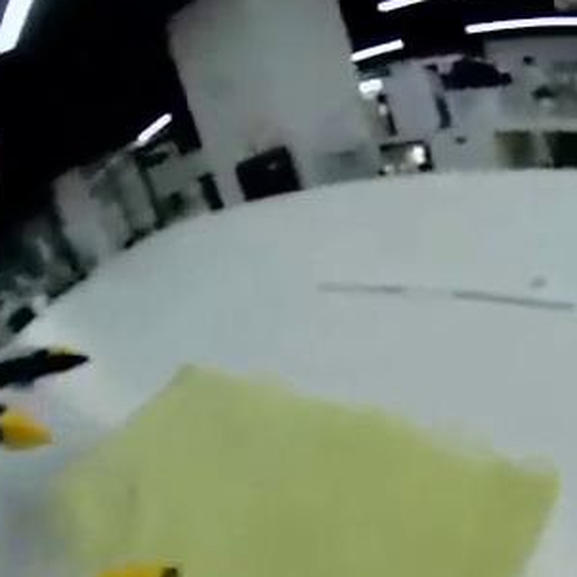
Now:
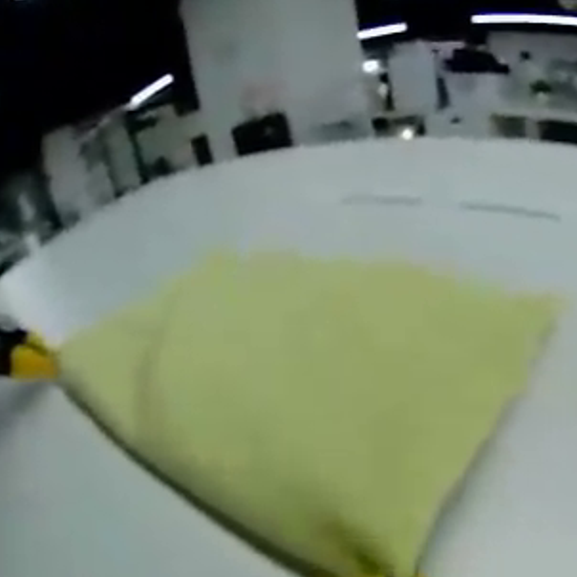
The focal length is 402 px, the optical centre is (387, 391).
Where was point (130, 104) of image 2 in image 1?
[135, 143]
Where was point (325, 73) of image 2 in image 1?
[323, 101]
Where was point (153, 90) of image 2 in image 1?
[154, 131]
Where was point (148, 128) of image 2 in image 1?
[158, 165]
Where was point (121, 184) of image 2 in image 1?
[136, 223]
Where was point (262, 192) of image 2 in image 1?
[248, 266]
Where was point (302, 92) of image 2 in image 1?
[302, 124]
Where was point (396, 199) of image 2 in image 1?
[379, 286]
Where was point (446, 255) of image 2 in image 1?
[423, 395]
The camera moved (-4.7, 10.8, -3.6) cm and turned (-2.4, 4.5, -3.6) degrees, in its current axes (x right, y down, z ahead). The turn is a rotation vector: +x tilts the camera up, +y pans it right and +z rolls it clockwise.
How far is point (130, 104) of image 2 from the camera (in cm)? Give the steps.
Match in image 1: (135, 143)
Lens distortion: too large to triangulate
Depth by eye ≈ 366.1 cm
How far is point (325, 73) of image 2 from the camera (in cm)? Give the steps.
Match in image 1: (323, 101)
Lens distortion: too large to triangulate
Depth by eye ≈ 224.5 cm
